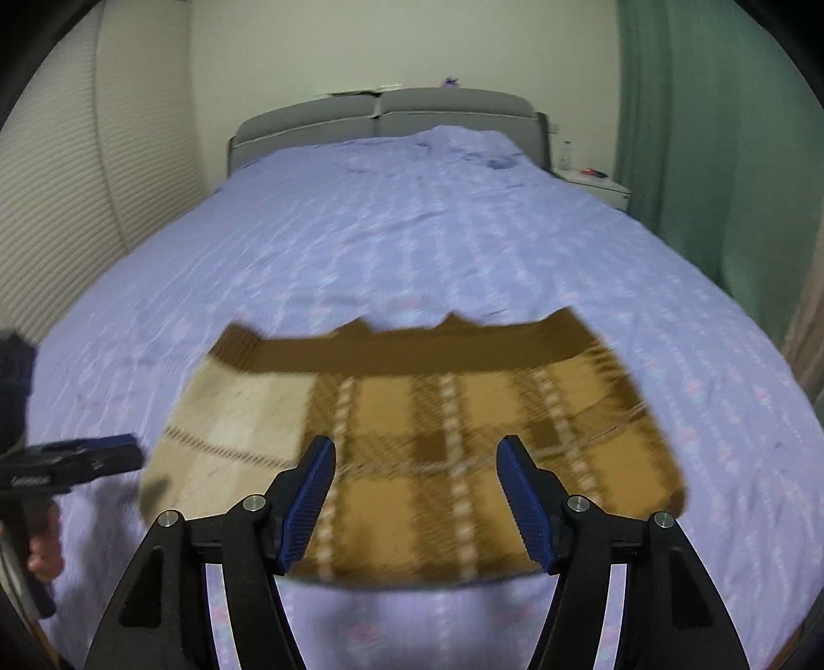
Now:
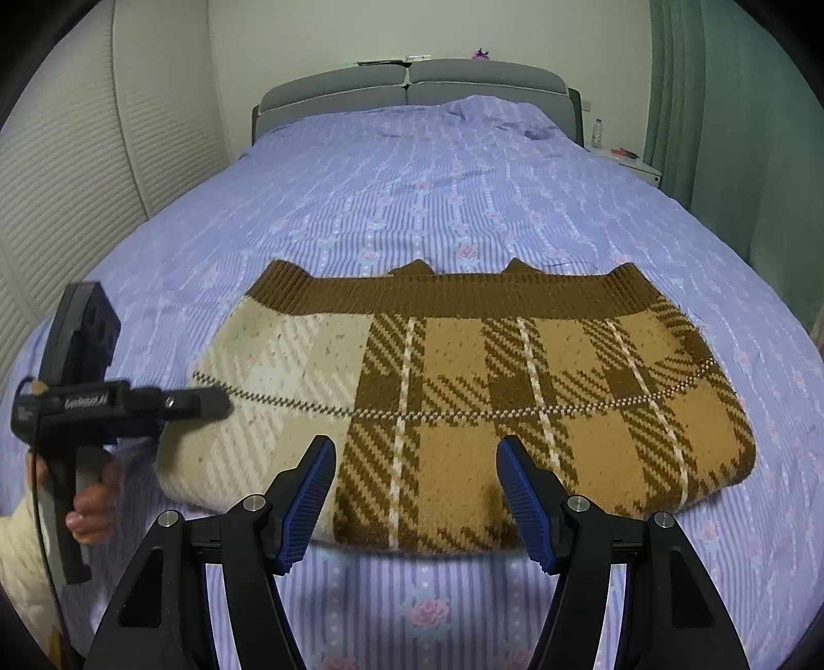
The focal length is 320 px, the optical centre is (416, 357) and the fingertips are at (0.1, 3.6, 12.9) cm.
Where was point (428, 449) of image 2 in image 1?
[357, 498]
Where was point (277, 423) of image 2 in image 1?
[233, 475]
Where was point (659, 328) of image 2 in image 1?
[588, 374]
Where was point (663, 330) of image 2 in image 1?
[592, 377]
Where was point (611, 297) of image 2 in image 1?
[542, 345]
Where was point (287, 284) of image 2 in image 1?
[243, 345]
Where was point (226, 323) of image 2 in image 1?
[193, 380]
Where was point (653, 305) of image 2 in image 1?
[585, 350]
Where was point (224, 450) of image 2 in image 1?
[191, 497]
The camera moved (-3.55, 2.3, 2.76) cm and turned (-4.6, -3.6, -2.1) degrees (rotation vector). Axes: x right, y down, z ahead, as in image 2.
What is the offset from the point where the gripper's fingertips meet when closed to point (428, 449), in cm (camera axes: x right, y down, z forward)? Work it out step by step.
Same point in image 1: (357, 498)
Lens distortion: too large to triangulate
Estimated depth ≈ 16.8 cm
Right of the camera ≈ 0.7 cm
Down from the camera ≈ 5.0 cm
Offset = (right, down, depth) - fingertips = (0.7, 5.0, 16.8) - (0.1, 3.6, 12.9) = (0.6, 1.4, 3.9) cm
Between the fingers? no
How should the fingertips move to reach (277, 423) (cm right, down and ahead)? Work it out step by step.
Same point in image 1: (233, 475)
Lens distortion: too large to triangulate
Estimated depth ≈ 17.5 cm
Right of the camera ≈ -8.3 cm
Down from the camera ≈ 4.0 cm
Offset = (right, down, depth) - fingertips = (-8.3, 4.0, 17.5) - (0.1, 3.6, 12.9) = (-8.4, 0.4, 4.6) cm
Between the fingers? no
